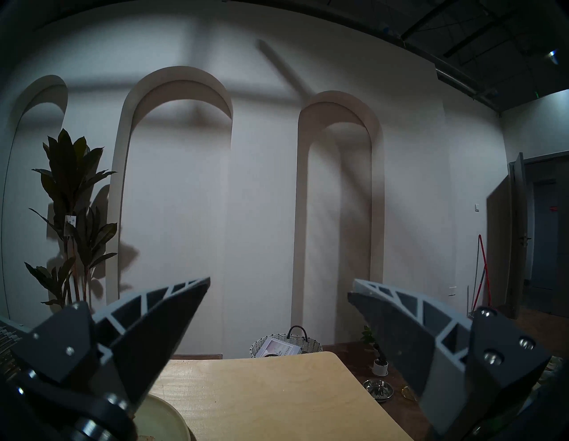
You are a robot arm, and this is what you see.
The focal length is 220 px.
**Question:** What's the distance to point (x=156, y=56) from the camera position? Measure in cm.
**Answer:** 139 centimetres

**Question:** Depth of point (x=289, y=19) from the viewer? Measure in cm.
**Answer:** 166 centimetres

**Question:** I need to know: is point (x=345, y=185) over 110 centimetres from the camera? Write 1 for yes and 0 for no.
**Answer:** 1

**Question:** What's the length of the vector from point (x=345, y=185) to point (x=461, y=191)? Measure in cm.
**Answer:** 164 centimetres

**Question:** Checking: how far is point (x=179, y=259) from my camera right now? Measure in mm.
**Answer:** 1582 millimetres

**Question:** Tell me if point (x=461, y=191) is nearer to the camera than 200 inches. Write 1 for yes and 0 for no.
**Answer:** 1

